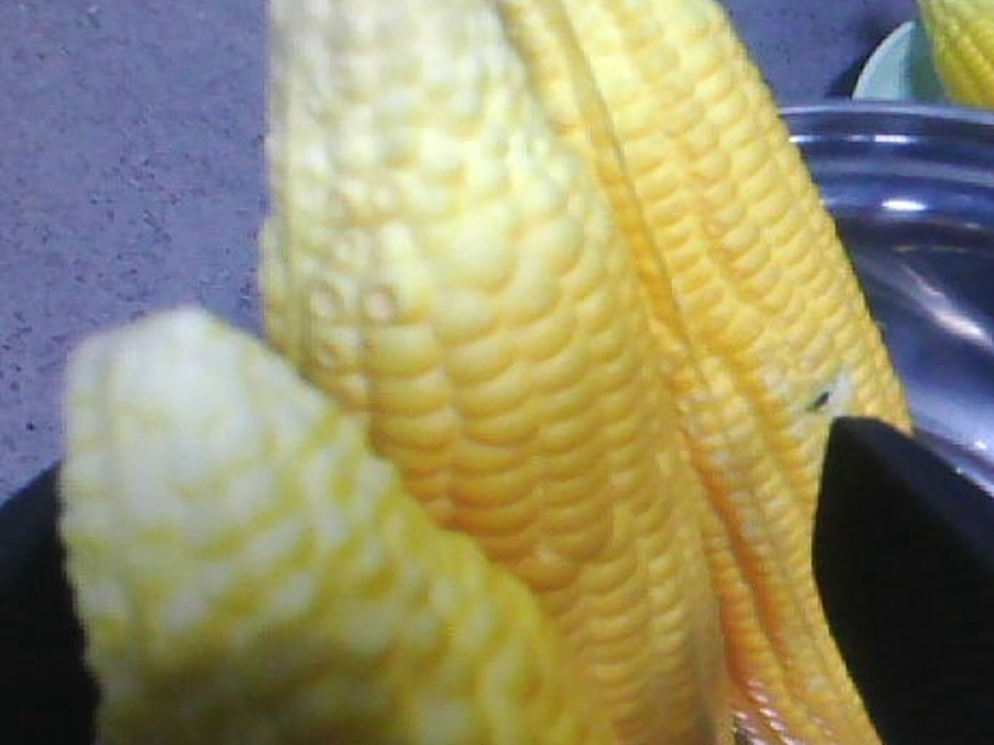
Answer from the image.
**In gripper-forward terms, how far away is the corn at (649, 84) from the tips?
1: 6.4 cm 2: 3.3 cm 3: 1.7 cm 4: 0.8 cm**
2

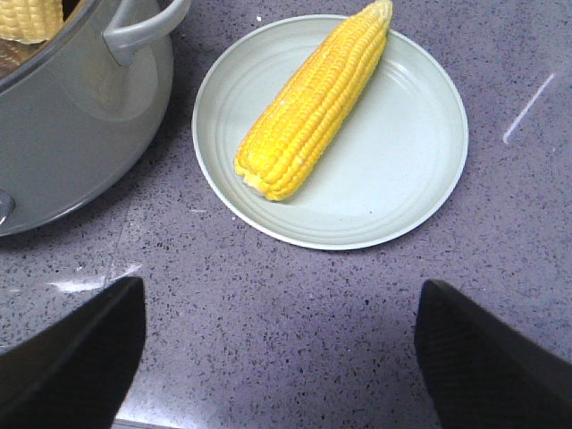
**In gripper-forward terms, how far away is the corn at (281, 149) from the tips?
1: 17.8 cm 2: 9.6 cm 3: 60.3 cm 4: 32.7 cm**
1

